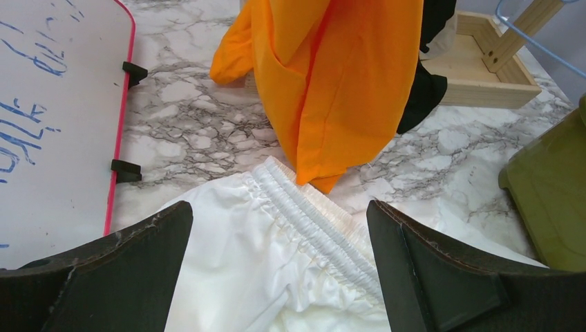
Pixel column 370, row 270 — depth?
29.0 cm
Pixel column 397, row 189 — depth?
45.0 cm
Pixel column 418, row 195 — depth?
45.3 cm
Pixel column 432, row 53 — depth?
63.1 cm
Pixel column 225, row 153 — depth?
41.6 cm
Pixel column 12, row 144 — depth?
26.0 cm
